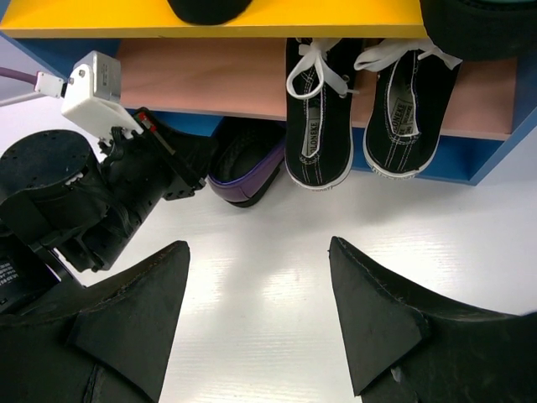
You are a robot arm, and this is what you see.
Q: side-to-side offset of the yellow board near 28,18 from fingertips
[A] 22.5 cm right
[B] 22.5 cm left
A: [B] 22.5 cm left
Q: please estimate depth for the purple shoe near 248,157
[A] 43.9 cm
[B] 31.0 cm
[C] 21.9 cm
A: [A] 43.9 cm
Q: What's the distance from the claw tips to the white shoelace near 383,54?
[A] 118.3 cm
[B] 19.4 cm
[C] 35.4 cm
[D] 64.7 cm
A: [B] 19.4 cm
Q: How far off are the gripper fingertips from the sneaker near 320,150?
[A] 14.2 cm
[B] 7.2 cm
[C] 3.7 cm
A: [A] 14.2 cm
Q: Is the purple shoe near 248,157 left or right of the robot hand?
[A] right
[B] left
A: [B] left
